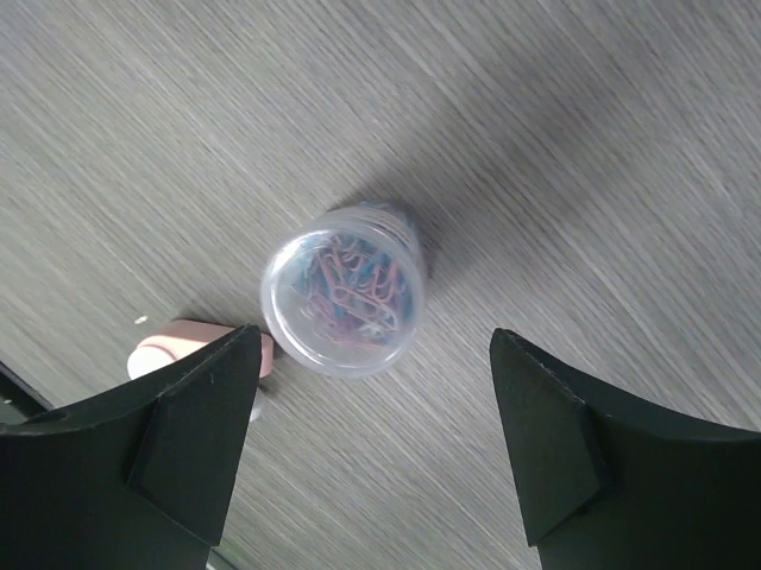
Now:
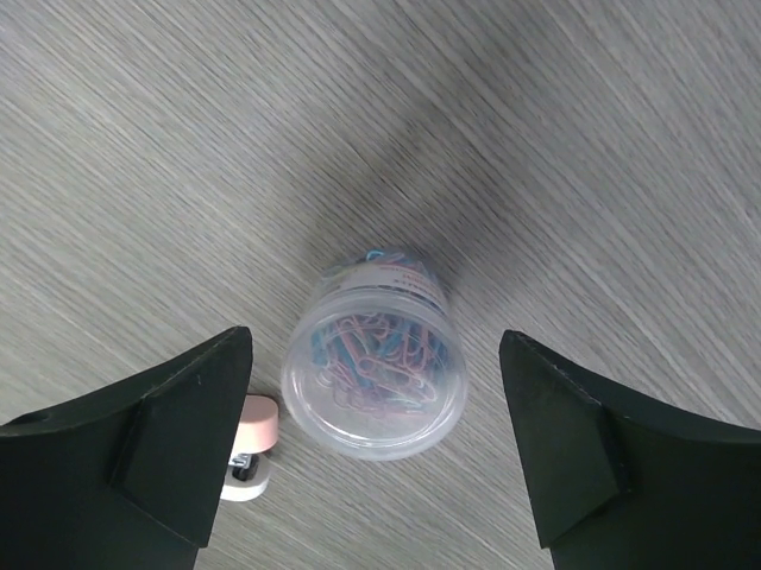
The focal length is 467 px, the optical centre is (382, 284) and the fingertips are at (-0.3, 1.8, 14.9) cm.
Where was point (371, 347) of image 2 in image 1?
[346, 278]
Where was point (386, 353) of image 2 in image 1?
[359, 285]
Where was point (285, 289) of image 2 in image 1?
[288, 234]
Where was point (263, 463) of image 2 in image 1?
[258, 397]
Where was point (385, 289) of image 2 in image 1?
[362, 221]
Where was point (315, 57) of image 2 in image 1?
[321, 25]
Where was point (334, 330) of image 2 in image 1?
[317, 263]
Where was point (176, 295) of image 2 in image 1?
[196, 232]
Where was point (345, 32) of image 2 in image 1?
[347, 4]
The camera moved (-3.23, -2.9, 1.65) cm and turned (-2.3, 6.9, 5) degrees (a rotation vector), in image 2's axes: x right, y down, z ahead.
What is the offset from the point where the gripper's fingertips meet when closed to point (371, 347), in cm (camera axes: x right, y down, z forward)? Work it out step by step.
In image 1: (346, 278)
Lens distortion: small
Corrected for the turn = (346, 278) rotated by (2.3, -6.9, -5) degrees = (287, 265)
Disparity in x = 287 − 371 = -84 px
Pixels from centre = 287 − 382 = -95 px
Depth = (focal length × move right − pixels from centre × move ahead) ÷ disparity = (467 × (-3.23) − (-95) × 1.65) ÷ (-84) = (-1508.41 − (-156.75)) ÷ (-84) = -1351.66 ÷ (-84) = 16.1 cm
Right of the camera = (x − centre x) × depth ÷ focal length = (371 − 382) × 16.1 ÷ 467 = -0.4 cm
Down from the camera = (y − centre y) × depth ÷ focal length = (347 − 284) × 16.1 ÷ 467 = 2.2 cm
Offset = (right, down, depth) − fingertips = (-0.4, 2.2, 16.1) − (-0.3, 1.8, 14.9) = (-0.1, 0.4, 1.2) cm
Between the fingers? maybe
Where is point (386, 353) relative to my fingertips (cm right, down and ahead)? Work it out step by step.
In image 1: (359, 285)
Lens distortion: small
Corrected for the turn = (359, 285) rotated by (2.3, -6.9, -5) degrees = (301, 271)
Disparity in x = 301 − 386 = -85 px
Pixels from centre = 301 − 382 = -81 px
Depth = (focal length × move right − pixels from centre × move ahead) ÷ disparity = (467 × (-3.23) − (-81) × 1.65) ÷ (-85) = (-1508.41 − (-133.65)) ÷ (-85) = -1374.76 ÷ (-85) = 16.2 cm
Right of the camera = (x − centre x) × depth ÷ focal length = (386 − 382) × 16.2 ÷ 467 = 0.1 cm
Down from the camera = (y − centre y) × depth ÷ focal length = (353 − 284) × 16.2 ÷ 467 = 2.4 cm
Offset = (right, down, depth) − fingertips = (0.1, 2.4, 16.2) − (-0.3, 1.8, 14.9) = (0.4, 0.6, 1.3) cm
Between the fingers? maybe
